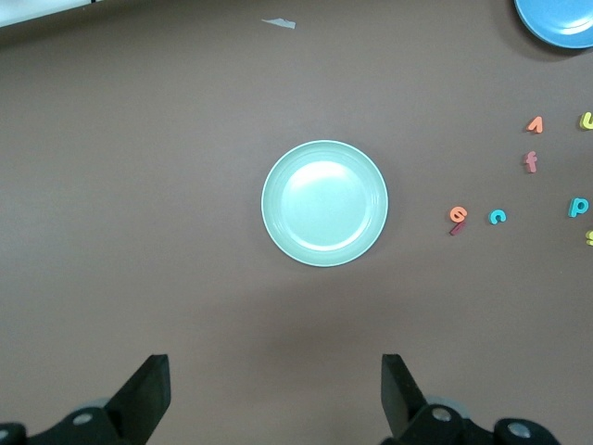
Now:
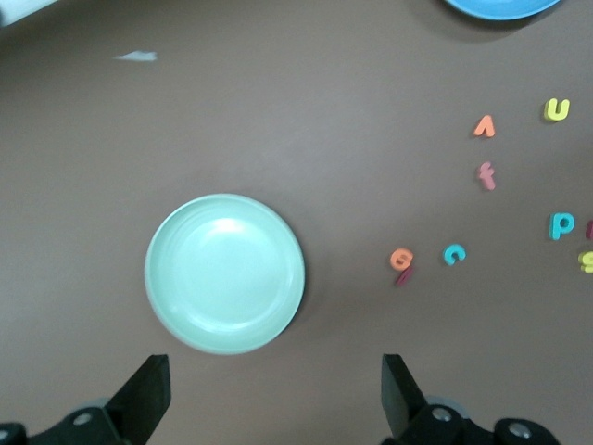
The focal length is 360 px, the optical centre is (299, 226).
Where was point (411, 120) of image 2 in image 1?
[483, 110]
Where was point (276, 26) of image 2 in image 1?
[394, 20]
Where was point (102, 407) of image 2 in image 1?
on the gripper
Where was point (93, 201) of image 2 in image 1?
[222, 131]
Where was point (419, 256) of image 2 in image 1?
[471, 214]
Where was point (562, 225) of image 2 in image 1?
[579, 207]
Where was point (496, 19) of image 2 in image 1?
[557, 45]
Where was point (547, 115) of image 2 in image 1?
[582, 124]
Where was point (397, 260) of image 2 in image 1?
[455, 215]
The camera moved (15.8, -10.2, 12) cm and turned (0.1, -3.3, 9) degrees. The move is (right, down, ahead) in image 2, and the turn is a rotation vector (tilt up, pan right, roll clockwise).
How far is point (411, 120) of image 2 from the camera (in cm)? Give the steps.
Match in image 1: (483, 110)
Lens distortion: small
Corrected for the turn = (483, 110) rotated by (-0.1, 3.3, -9) degrees = (488, 77)
Parallax in x = 488 − 411 = 77 px
Pixels from centre = 488 − 299 = 189 px
Depth = (focal length × move right − pixels from centre × move ahead) ÷ parallax = (360 × 15.8 − 189 × 12) ÷ 77 = (5688 − 2268) ÷ 77 = 3420 ÷ 77 = 44.4 cm
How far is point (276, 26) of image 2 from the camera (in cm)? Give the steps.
Match in image 1: (394, 20)
Lens distortion: small
Corrected for the turn = (394, 20) rotated by (-0.1, 3.3, -9) degrees = (382, 4)
Parallax in x = 382 − 276 = 106 px
Pixels from centre = 382 − 299 = 83 px
Depth = (focal length × move right − pixels from centre × move ahead) ÷ parallax = (360 × 15.8 − 83 × 12) ÷ 106 = (5688 − 996) ÷ 106 = 4692 ÷ 106 = 44.3 cm
